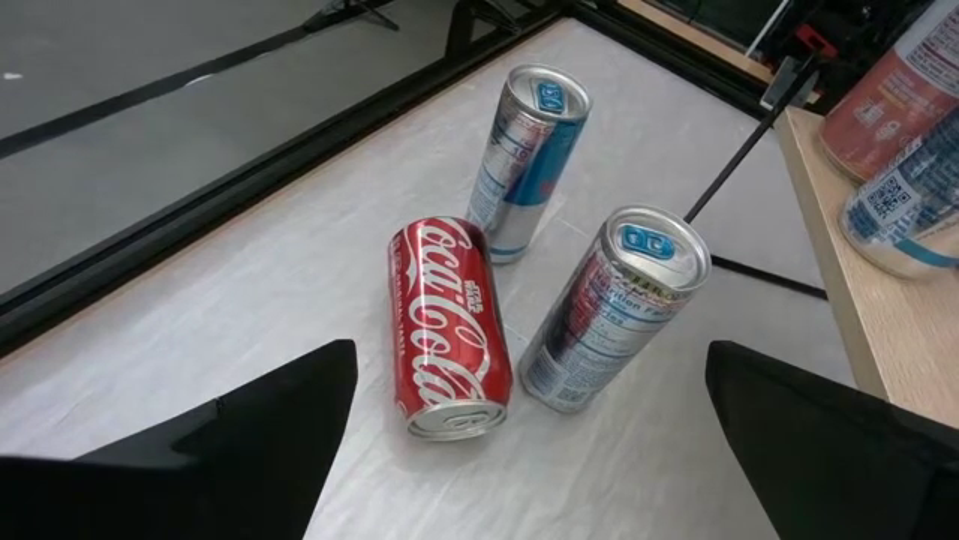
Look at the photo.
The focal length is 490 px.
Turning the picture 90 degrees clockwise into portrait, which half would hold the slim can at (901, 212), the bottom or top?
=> Bottom
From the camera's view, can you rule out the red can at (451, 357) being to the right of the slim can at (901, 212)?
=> Yes
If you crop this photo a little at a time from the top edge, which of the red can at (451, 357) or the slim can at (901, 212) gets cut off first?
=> The slim can
